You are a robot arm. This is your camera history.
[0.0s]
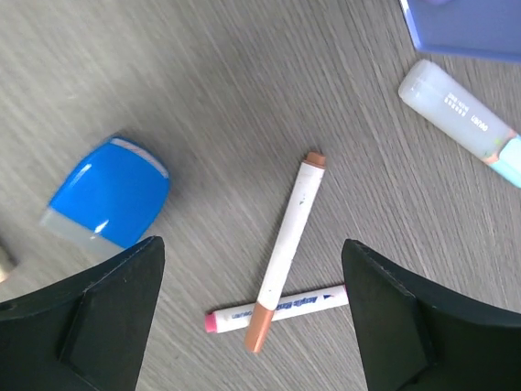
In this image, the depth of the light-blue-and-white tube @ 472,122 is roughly 198 mm.
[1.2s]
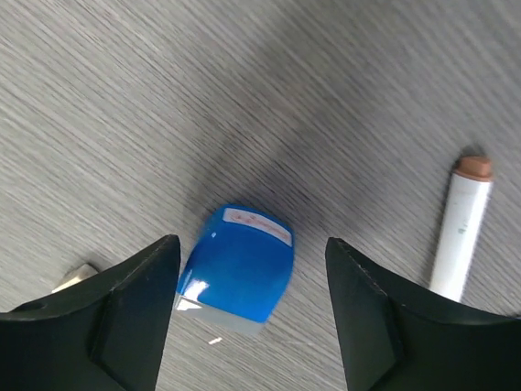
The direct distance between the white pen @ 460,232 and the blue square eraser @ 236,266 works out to 88 mm.
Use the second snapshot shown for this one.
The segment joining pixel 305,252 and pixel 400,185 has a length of 50 mm.
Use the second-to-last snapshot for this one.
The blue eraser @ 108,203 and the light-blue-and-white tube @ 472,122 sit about 195 mm from each other.
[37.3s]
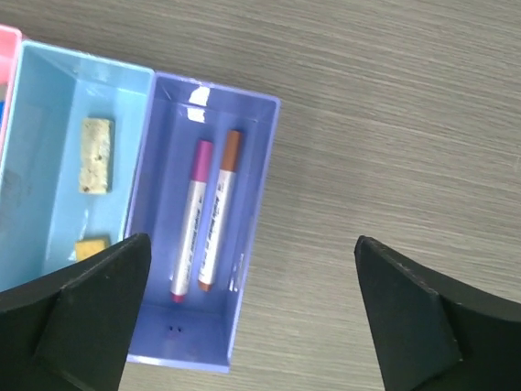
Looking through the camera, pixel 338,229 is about 291 mm away.
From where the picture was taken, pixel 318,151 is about 286 mm away.
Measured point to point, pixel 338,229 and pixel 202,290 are 119 mm apart.
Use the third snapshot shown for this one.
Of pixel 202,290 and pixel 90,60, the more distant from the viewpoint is pixel 202,290.
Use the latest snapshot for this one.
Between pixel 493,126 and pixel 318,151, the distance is 150 mm.
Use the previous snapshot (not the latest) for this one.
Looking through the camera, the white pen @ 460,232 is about 139 mm away.
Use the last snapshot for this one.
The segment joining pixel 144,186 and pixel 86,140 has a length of 69 mm.
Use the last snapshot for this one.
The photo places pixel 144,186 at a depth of 225 mm.
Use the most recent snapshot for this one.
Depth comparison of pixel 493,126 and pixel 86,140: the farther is pixel 493,126.
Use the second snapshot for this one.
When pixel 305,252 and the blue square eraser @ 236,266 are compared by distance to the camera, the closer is the blue square eraser @ 236,266.
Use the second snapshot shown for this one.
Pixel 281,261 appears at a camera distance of 139 mm.
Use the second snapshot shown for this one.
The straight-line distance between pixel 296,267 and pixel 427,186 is 67 mm.
